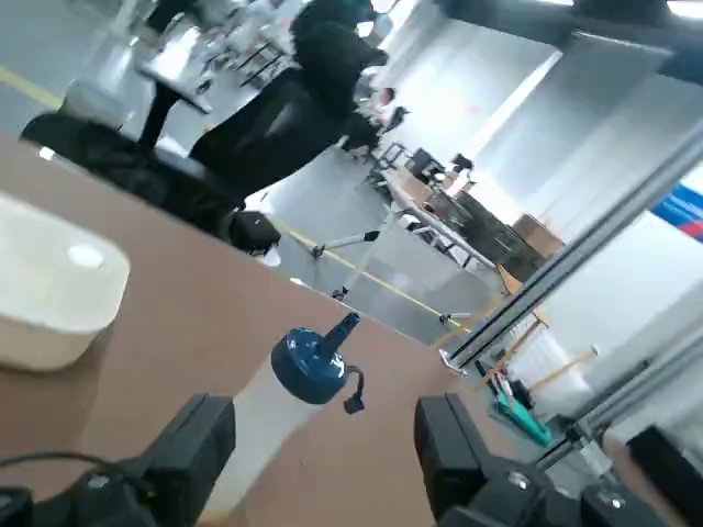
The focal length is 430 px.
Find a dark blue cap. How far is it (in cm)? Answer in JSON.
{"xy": [309, 365], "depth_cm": 27.8}
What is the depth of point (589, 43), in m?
5.10
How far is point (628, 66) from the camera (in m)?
4.60
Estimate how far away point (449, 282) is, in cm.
295.9
